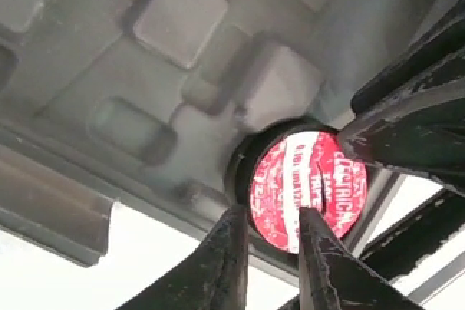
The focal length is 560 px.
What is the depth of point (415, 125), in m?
0.15
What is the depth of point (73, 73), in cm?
15.9
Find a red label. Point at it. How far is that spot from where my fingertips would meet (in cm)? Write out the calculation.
Where the fingertips would meet: pixel (271, 221), depth: about 14.9 cm
Red label: pixel (306, 171), depth: about 18.0 cm
Ahead = object depth - fingertip depth = 18.0 - 14.9 = 3.1 cm
Right of the fingertips: about 1.1 cm
Down from the fingertips: about -1.2 cm
Distance = sqrt(ahead^2 + right^2 + down^2) = sqrt(3.1^2 + 1.1^2 + (-1.2)^2) = 3.5 cm
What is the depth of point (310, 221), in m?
0.13
